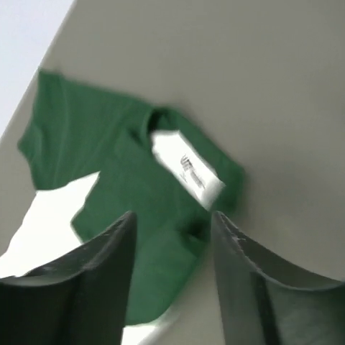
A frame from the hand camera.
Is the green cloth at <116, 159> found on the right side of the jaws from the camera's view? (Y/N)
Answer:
N
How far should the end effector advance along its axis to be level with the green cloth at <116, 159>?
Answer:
0.184 m
